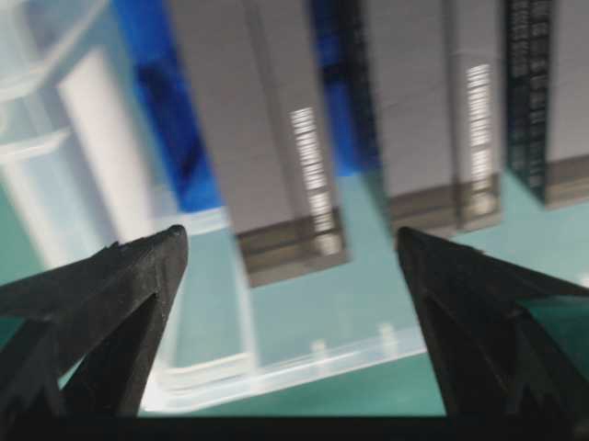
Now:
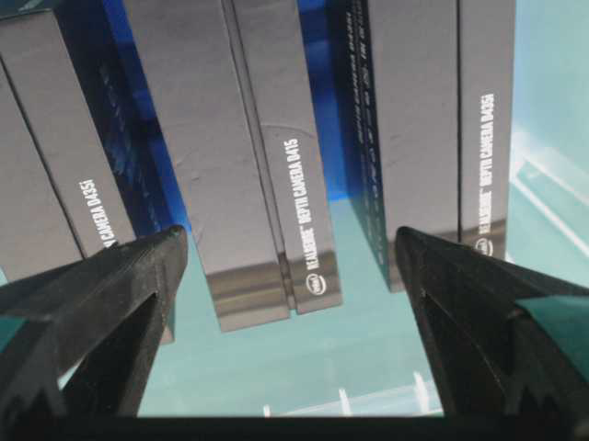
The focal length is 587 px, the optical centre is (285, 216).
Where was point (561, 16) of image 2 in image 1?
out of view
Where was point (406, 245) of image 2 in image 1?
on the gripper
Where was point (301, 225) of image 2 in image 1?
[478, 147]
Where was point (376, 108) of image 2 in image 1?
[553, 36]
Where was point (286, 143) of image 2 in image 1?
[474, 70]
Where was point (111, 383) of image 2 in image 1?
on the gripper
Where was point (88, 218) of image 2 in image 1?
[298, 144]
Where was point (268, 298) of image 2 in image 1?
[442, 218]
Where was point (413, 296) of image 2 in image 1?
on the gripper
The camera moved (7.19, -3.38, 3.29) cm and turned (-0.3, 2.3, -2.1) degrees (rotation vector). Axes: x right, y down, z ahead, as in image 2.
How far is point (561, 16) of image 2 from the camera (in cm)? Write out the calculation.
In image 1: out of view, so can't triangulate
Depth: about 29.4 cm
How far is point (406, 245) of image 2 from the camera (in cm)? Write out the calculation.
In image 1: it moves with the camera, so can't triangulate
Depth: about 15.1 cm
